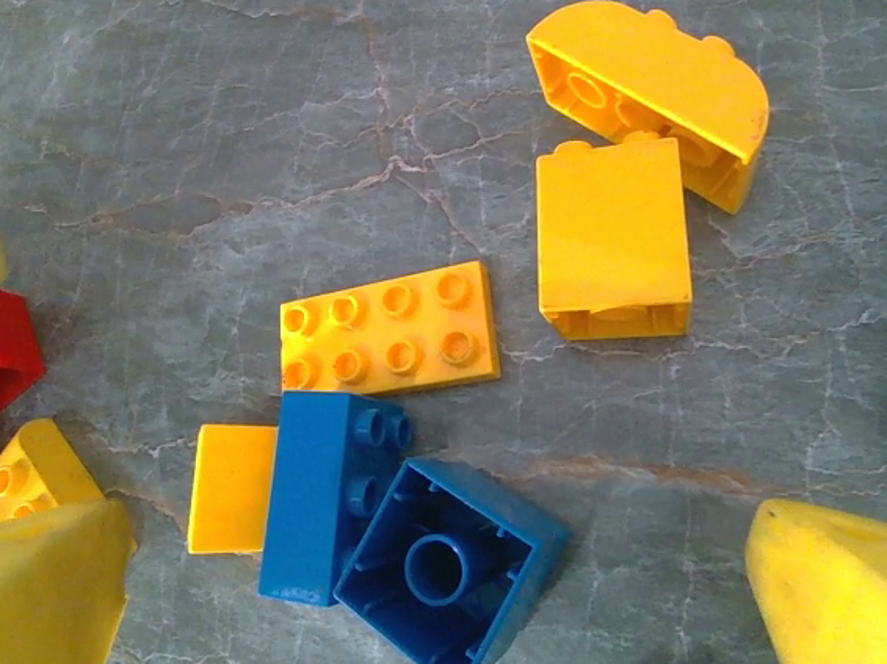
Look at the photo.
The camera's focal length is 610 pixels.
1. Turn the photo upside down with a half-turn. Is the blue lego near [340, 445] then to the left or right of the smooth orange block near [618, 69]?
Right
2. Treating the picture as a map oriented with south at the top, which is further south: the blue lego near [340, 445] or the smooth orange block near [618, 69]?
The smooth orange block
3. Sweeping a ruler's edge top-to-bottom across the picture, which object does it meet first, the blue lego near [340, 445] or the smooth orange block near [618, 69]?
The smooth orange block
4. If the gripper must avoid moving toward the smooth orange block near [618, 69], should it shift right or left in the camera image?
Left
